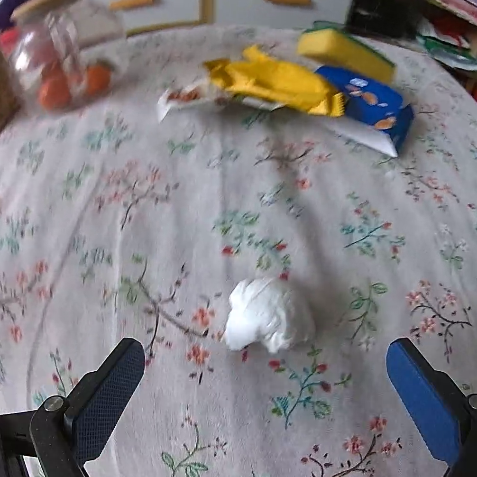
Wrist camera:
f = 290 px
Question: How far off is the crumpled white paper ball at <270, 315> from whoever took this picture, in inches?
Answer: 5.0 inches

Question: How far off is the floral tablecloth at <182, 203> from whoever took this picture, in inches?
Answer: 6.9 inches

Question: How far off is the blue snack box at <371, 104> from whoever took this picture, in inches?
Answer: 8.5 inches

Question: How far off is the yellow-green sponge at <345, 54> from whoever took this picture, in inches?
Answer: 8.2 inches

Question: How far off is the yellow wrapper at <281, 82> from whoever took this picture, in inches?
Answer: 8.2 inches

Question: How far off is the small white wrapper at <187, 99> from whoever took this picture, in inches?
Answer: 7.5 inches

